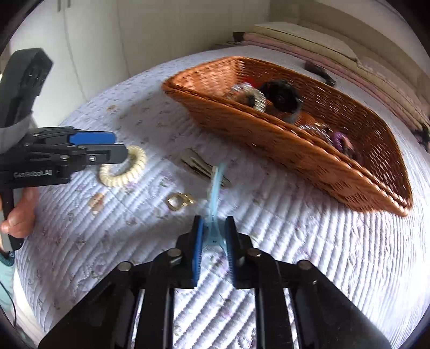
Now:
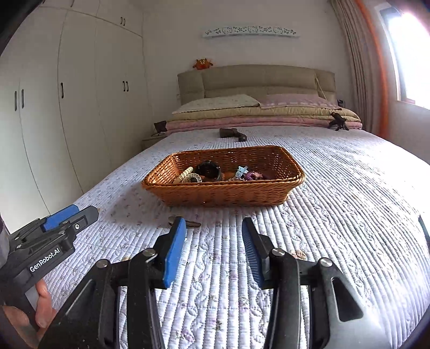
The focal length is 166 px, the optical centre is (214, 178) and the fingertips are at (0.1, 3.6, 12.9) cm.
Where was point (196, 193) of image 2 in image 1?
[247, 126]
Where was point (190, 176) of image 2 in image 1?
[250, 92]
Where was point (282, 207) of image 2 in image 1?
[357, 218]
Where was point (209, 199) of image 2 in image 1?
[264, 146]
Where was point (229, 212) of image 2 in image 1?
[286, 183]
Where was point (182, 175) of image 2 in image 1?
[238, 87]
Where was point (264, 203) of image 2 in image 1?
[340, 198]
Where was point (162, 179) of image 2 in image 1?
[206, 85]
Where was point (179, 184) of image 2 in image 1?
[226, 101]
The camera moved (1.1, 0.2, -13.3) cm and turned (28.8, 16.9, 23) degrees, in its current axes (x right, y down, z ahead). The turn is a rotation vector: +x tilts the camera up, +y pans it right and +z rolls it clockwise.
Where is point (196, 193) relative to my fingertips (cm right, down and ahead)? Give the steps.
In image 1: (247, 126)
Lens distortion: small
Without the rotation = (247, 126) rotated by (-28.8, -16.9, -23) degrees = (192, 211)
Shift in y = 211 − 193 = 18 px
Pixels from centre = 211 − 178 = 33 px
Depth = (focal length × move down − pixels from centre × move ahead) ÷ shift = (166 × 0.2 − 33 × (-13.3)) ÷ 18 = (33.2 − (-438.9)) ÷ 18 = 472.1 ÷ 18 = 26.2 cm
Right of the camera = (x − centre x) × depth ÷ focal length = (196 − 214) × 26.2 ÷ 166 = -2.8 cm
Down from the camera = (y − centre y) × depth ÷ focal length = (193 − 178) × 26.2 ÷ 166 = 2.4 cm
Offset = (right, down, depth) − fingertips = (-2.8, 2.4, 26.2) − (0.1, 3.6, 12.9) = (-2.9, -1.2, 13.3) cm
Is that point where the fingertips would close? no
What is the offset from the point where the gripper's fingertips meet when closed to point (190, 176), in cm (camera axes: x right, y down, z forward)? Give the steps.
In image 1: (250, 92)
Lens distortion: too large to triangulate
Depth by eye ≈ 32.1 cm
Right of the camera = (x − centre x) × depth ÷ focal length = (190 − 214) × 32.1 ÷ 166 = -4.6 cm
Down from the camera = (y − centre y) × depth ÷ focal length = (176 − 178) × 32.1 ÷ 166 = -0.4 cm
Offset = (right, down, depth) − fingertips = (-4.6, -0.4, 32.1) − (0.1, 3.6, 12.9) = (-4.7, -4.0, 19.2) cm
Is that point where the fingertips would close? no
